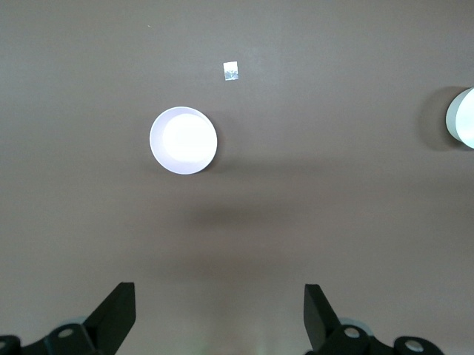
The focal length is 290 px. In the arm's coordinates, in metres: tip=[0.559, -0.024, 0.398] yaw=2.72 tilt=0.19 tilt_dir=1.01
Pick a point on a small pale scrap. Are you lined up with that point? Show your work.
Small pale scrap: at (230, 72)
Going straight down, the gripper lands at: (239, 155)
Gap right in the image ≈ -0.012 m
Gap up in the image ≈ 0.151 m
Image right, in the arm's axes = (cos(yaw), sin(yaw)) = (cos(2.72), sin(2.72)) = (-0.912, 0.409)
Image up, in the arm's axes = (-sin(yaw), cos(yaw)) = (-0.409, -0.912)
Move = gap right * image right + gap up * image up = -0.012 * (-0.912, 0.409) + 0.151 * (-0.409, -0.912) = (-0.051, -0.143) m
Target = tip + move = (0.559, -0.024) + (-0.051, -0.143) = (0.508, -0.167) m
Distance to move = sqrt((-0.051)^2 + (-0.143)^2) = 0.152 m
Lined up (within 0.02 m)? 0.152 >= 0.02, so no
